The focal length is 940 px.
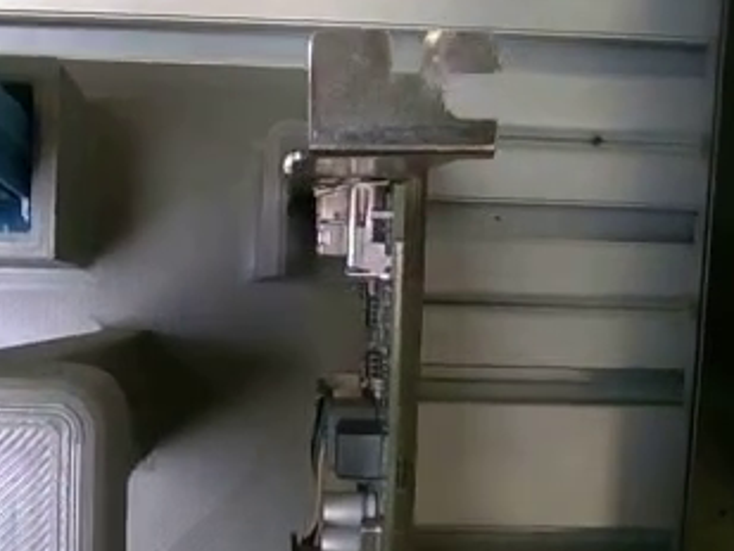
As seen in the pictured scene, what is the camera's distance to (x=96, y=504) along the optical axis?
77mm

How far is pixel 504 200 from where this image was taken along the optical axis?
0.764 feet

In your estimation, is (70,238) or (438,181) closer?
(70,238)

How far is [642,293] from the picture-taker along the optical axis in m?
0.236

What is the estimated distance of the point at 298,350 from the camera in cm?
21.9

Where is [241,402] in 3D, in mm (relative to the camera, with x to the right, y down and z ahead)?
(-30, 30, 217)

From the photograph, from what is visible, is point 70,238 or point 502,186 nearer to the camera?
point 70,238

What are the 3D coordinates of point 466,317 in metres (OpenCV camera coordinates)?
(0.024, 0.010, 0.231)

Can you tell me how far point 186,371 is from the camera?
0.215 meters

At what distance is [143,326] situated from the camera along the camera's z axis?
0.214 meters

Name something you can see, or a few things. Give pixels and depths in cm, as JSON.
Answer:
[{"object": "gpu", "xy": [390, 369], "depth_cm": 14.0}]

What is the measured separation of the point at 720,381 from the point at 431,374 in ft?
0.215

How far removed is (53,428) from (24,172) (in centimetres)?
10.8

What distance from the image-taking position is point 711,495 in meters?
0.221

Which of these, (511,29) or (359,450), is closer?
(359,450)

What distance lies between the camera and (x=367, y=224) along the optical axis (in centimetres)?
14.5

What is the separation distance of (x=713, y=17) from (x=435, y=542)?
142mm

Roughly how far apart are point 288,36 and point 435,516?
121 mm
